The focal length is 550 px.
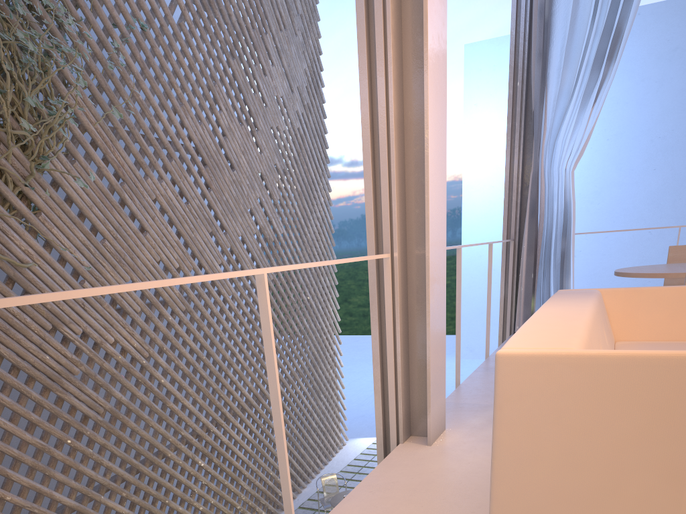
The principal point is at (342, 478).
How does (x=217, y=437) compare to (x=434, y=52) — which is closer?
(x=434, y=52)

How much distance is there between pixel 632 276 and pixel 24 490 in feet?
8.27

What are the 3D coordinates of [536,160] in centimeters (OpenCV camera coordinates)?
(93, -152, 264)

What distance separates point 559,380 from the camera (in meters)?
0.80

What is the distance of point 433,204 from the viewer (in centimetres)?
128

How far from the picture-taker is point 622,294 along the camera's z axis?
5.09 feet

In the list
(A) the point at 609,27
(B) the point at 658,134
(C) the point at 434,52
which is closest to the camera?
(C) the point at 434,52

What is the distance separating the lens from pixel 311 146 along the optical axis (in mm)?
4459

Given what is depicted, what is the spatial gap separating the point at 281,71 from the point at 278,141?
46cm

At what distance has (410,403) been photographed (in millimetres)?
1534

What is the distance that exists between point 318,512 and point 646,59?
752cm

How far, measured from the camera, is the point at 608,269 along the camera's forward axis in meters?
8.07

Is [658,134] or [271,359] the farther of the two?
[658,134]

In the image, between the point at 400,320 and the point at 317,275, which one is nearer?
the point at 400,320

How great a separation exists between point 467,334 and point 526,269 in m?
6.73

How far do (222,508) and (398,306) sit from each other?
239 cm

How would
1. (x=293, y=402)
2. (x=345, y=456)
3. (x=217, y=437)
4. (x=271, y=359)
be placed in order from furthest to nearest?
1. (x=345, y=456)
2. (x=293, y=402)
3. (x=217, y=437)
4. (x=271, y=359)

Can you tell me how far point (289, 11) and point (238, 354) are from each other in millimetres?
2610

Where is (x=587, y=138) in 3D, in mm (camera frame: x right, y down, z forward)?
(1155, -1607, 2601)

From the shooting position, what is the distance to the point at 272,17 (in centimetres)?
374

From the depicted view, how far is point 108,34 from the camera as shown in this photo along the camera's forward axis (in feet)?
8.01

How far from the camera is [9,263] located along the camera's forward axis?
201 centimetres

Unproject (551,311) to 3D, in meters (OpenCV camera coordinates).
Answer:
(0.44, -0.35, 1.17)
